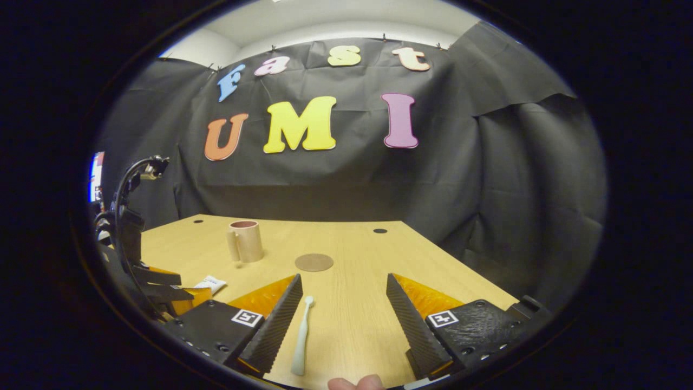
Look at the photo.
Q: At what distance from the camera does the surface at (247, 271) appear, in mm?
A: 310 millimeters.
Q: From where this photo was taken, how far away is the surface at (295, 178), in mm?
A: 739 millimeters.
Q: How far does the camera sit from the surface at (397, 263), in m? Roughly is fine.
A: 0.37 meters.
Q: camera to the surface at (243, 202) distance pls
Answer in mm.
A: 761 millimeters.
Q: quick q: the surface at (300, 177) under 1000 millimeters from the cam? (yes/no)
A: Yes.
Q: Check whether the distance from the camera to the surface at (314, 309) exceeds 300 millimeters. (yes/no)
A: No.
